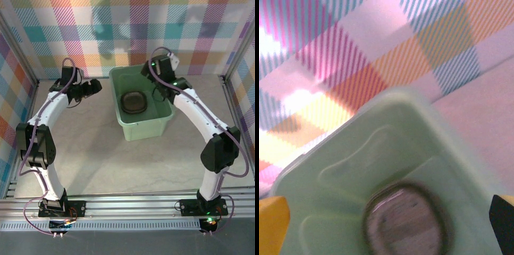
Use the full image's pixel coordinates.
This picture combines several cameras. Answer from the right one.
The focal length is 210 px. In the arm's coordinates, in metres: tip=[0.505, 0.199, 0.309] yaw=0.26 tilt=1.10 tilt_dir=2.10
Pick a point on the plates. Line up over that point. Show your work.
Plates: pixel (407, 223)
Where the gripper would land: (481, 244)
Error right in the image ~ -0.105 m
Error up in the image ~ 0.034 m
Image right, in the arm's axes = (cos(yaw), sin(yaw)) = (cos(0.26), sin(0.26)) = (0.966, 0.257)
Image up, in the arm's axes = (-sin(yaw), cos(yaw)) = (-0.257, 0.966)
Move = error right * image right + error up * image up = -0.105 * (0.966, 0.257) + 0.034 * (-0.257, 0.966) = (-0.110, 0.006) m
Target = tip + move = (0.505, 0.199) + (-0.110, 0.006) = (0.395, 0.205) m
Length of the move = sqrt((-0.110)**2 + 0.006**2) = 0.110 m
Lined up to begin with (within 0.02 m)? 0.110 >= 0.02, so no
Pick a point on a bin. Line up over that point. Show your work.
Bin: pixel (356, 154)
Where the gripper would land: (481, 244)
Error right in the image ~ -0.134 m
Error up in the image ~ 0.119 m
Image right, in the arm's axes = (cos(yaw), sin(yaw)) = (cos(0.26), sin(0.26)) = (0.966, 0.257)
Image up, in the arm's axes = (-sin(yaw), cos(yaw)) = (-0.257, 0.966)
Move = error right * image right + error up * image up = -0.134 * (0.966, 0.257) + 0.119 * (-0.257, 0.966) = (-0.160, 0.081) m
Target = tip + move = (0.505, 0.199) + (-0.160, 0.081) = (0.345, 0.280) m
Length of the move = sqrt((-0.160)**2 + 0.081**2) = 0.179 m
Lined up to begin with (within 0.02 m)? 0.179 >= 0.02, so no
